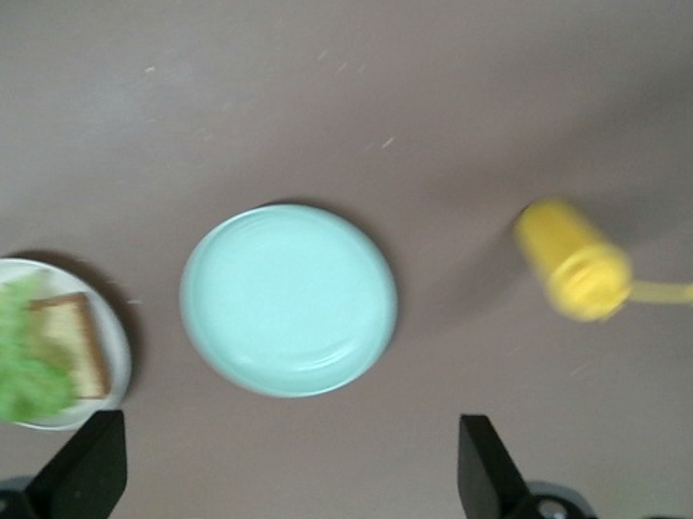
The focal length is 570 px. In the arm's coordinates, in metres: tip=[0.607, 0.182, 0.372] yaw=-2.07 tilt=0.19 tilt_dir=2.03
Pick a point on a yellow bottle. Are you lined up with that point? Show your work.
Yellow bottle: at (586, 273)
Spot straight below the gripper: (365, 172)
Gap right in the picture ≈ 0.154 m
Gap up in the picture ≈ -0.039 m
Picture right, in the arm's axes = (cos(yaw), sin(yaw)) = (cos(-2.07), sin(-2.07)) = (-0.479, -0.878)
Picture up, in the arm's axes = (-sin(yaw), cos(yaw)) = (0.878, -0.479)
Move = gap right × picture right + gap up × picture up = 0.154 × (-0.479, -0.878) + (-0.039) × (0.878, -0.479) = (-0.108, -0.117) m
New position = tip + move = (0.607, 0.182) + (-0.108, -0.117) = (0.499, 0.065) m
Distance to move = √((-0.108)² + (-0.117)²) = 0.159 m
Lined up (within 0.02 m)? 0.159 ≥ 0.02, so no
